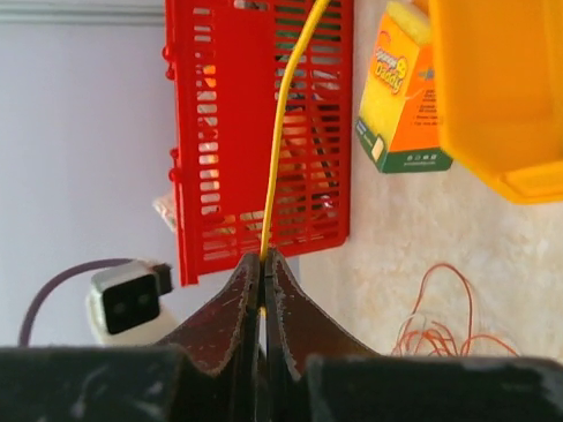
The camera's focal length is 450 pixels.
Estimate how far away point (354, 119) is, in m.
0.61
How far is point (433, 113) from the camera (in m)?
0.36
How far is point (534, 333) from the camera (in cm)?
31.4
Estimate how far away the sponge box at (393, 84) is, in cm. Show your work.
Real size ≈ 13.1 cm
Endpoints: (383, 17), (408, 172)
Apparent size = √((408 − 383)² + (172 − 17)²) = 157 px
Distance from the camera = focal length × real size / apparent size = 450 × 13.1 / 157 = 37.5 cm
